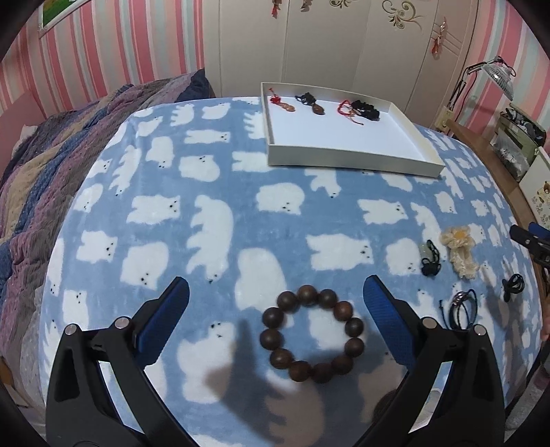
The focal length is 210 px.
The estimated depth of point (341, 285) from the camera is 19.8 centimeters.
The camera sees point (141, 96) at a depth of 89.3 centimeters.
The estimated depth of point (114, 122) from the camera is 72.6 centimeters.
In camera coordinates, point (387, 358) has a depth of 15.4 centimeters.
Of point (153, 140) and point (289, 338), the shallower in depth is point (289, 338).
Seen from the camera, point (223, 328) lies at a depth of 16.5 centimeters.
